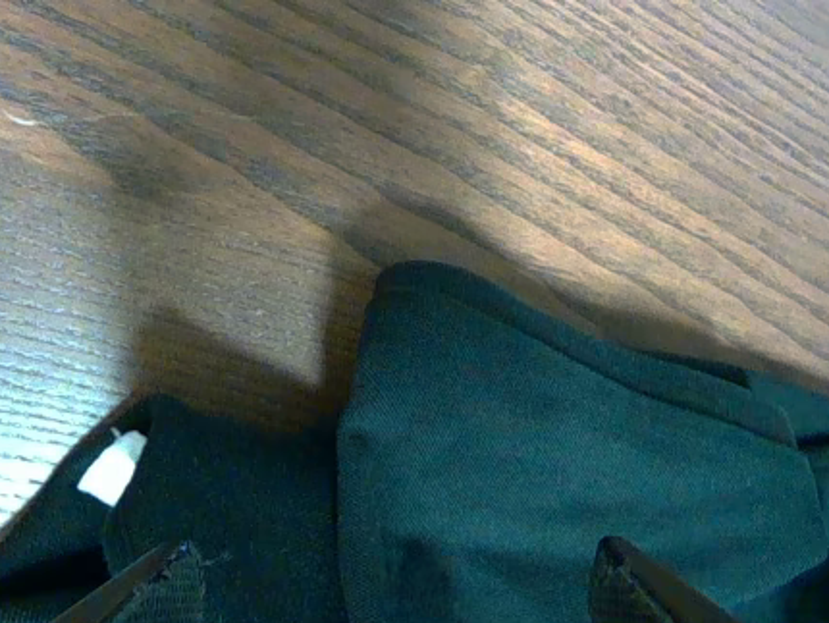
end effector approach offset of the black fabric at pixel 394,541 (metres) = 0.054
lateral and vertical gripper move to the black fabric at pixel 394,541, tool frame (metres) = right by 0.003, down by 0.045
